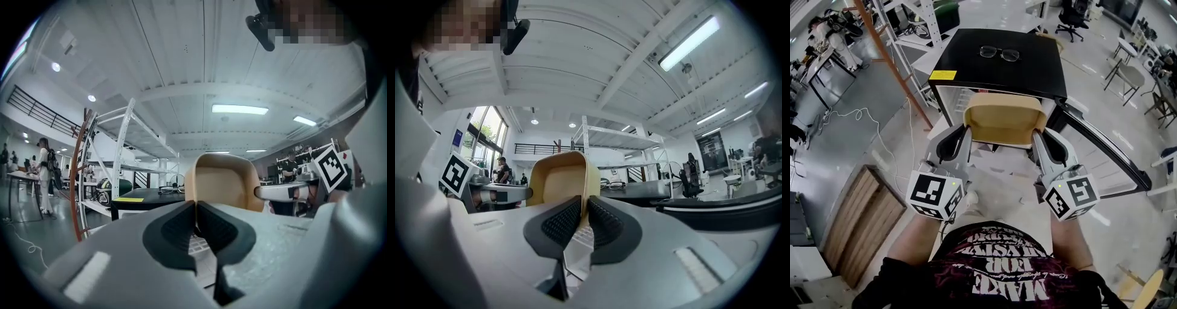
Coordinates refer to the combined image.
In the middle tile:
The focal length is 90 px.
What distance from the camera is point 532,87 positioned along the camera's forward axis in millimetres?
1357

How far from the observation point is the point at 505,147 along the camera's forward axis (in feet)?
15.41

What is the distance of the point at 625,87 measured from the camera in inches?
59.91

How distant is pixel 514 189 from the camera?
0.452 ft

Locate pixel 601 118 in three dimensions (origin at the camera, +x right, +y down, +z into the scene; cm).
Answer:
(33.8, -83.1, 213.5)

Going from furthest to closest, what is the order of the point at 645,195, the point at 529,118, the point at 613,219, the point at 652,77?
the point at 529,118, the point at 652,77, the point at 645,195, the point at 613,219

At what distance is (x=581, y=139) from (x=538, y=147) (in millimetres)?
6176

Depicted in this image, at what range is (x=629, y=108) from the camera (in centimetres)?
218.5

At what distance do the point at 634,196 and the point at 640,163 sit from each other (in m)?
1.24

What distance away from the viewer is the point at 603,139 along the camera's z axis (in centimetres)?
140.1

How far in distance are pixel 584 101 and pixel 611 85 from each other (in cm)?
66.4

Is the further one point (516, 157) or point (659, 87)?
point (516, 157)

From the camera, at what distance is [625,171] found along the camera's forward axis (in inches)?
156.66

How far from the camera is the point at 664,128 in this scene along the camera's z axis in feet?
9.91

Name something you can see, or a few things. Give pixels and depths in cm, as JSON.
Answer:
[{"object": "container", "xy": [559, 181], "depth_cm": 17.1}]

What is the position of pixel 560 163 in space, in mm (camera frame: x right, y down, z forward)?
(-55, 22, 174)

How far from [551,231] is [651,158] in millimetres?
2622

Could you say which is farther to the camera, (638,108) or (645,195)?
(638,108)
